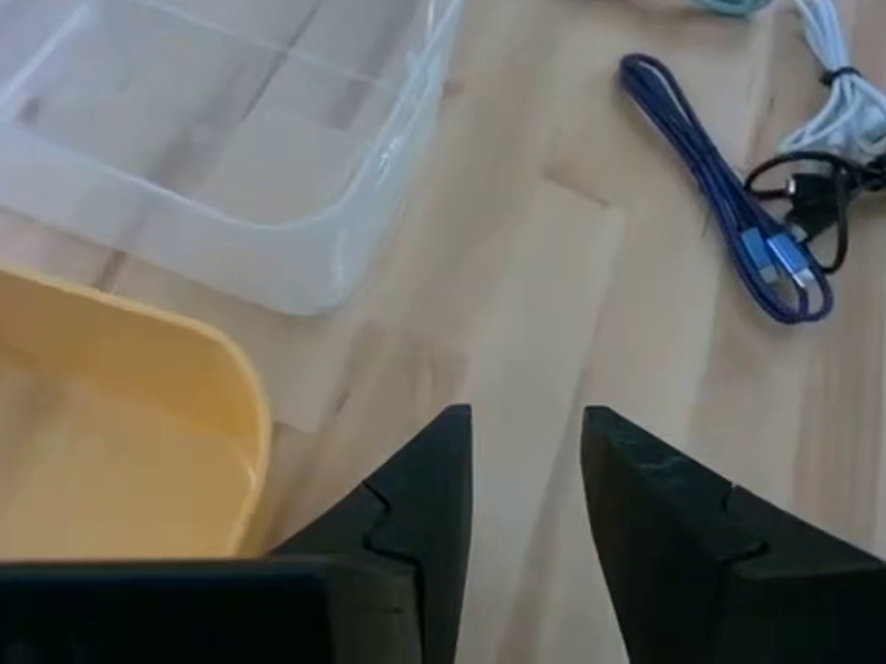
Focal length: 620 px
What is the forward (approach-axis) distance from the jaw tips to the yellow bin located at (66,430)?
98 mm

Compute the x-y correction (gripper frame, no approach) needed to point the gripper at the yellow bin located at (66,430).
Left by 157 mm; down by 56 mm

